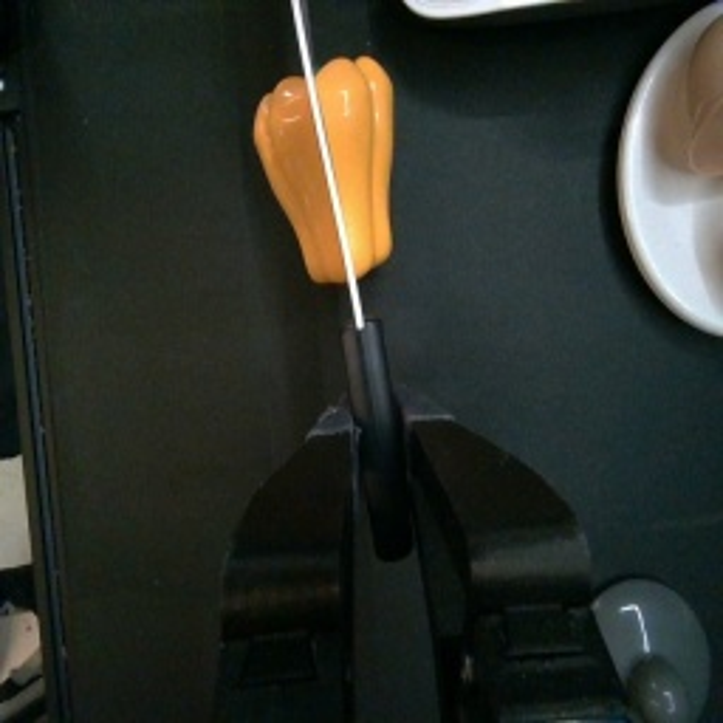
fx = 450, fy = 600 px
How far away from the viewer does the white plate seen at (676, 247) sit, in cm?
18.2 cm

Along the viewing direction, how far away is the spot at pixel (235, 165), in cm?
20.3 cm

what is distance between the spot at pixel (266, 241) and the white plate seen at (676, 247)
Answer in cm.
17.5 cm

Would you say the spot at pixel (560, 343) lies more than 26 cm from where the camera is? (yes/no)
no

